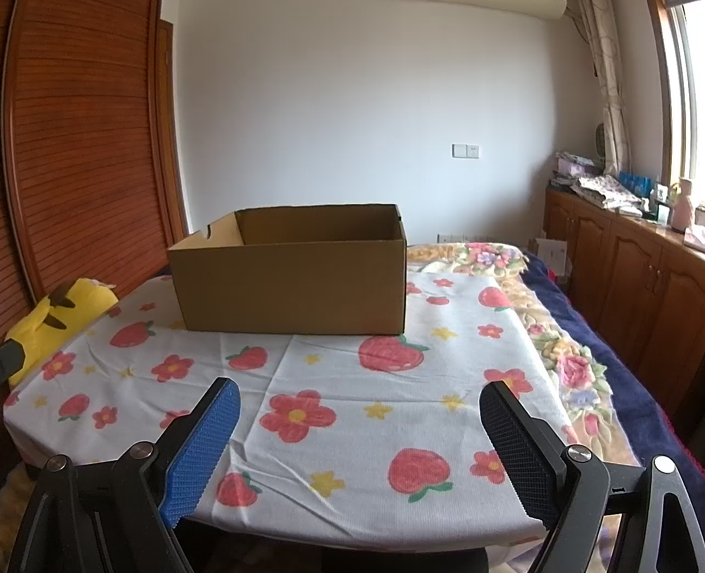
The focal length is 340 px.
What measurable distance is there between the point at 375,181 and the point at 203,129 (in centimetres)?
126.0

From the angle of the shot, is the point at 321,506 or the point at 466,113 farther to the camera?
the point at 466,113

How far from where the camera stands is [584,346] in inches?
29.54

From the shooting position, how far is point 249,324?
0.425 meters

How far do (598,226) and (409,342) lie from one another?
1592 millimetres

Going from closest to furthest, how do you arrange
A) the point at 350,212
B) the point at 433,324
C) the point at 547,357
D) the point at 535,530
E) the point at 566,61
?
the point at 535,530
the point at 433,324
the point at 350,212
the point at 547,357
the point at 566,61

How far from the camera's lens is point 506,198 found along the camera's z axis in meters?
2.011

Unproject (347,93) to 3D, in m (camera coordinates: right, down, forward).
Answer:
(-0.036, -1.196, 1.845)

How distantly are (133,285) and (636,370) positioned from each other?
82.09 inches

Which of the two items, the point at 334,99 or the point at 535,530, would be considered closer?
the point at 535,530

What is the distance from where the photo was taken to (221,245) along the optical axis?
1.758ft

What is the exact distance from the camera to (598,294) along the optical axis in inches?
55.63

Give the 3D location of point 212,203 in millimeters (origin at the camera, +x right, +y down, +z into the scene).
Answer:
(-1007, -593, 2221)

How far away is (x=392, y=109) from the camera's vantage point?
1.862m

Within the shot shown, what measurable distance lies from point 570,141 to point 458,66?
0.908m

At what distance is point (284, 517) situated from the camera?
0.641 ft

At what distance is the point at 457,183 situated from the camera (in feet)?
6.618

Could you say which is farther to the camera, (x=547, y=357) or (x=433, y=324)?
(x=547, y=357)

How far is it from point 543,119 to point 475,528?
233.0 cm

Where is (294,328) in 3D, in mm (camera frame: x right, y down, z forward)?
(-73, 53, 421)

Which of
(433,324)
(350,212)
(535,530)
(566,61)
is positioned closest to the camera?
(535,530)

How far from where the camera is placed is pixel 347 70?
5.825 feet

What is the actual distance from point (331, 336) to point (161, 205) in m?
1.137
